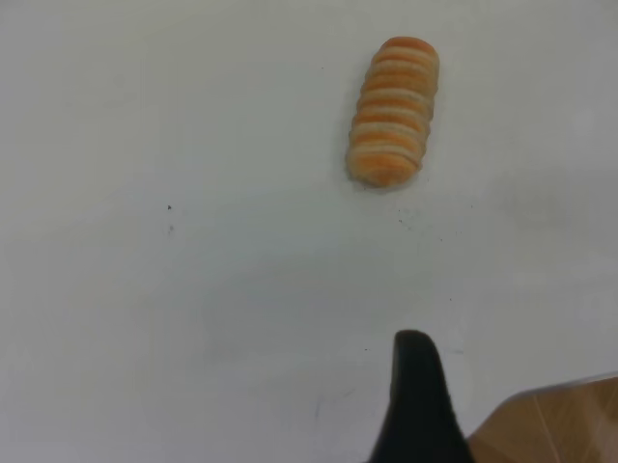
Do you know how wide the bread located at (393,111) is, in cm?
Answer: 6.4 cm
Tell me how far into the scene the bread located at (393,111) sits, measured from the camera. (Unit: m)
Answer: 0.480 m
